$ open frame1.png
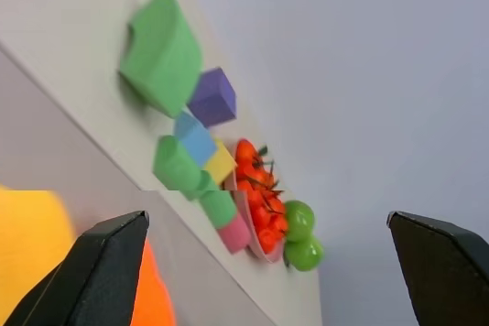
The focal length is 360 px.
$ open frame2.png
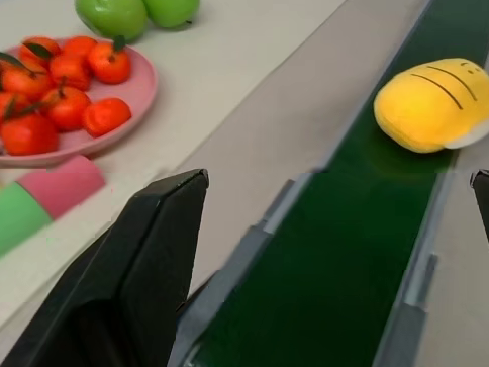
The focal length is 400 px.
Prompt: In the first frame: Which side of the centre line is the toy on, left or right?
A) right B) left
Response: B

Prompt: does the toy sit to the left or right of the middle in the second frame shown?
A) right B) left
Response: A

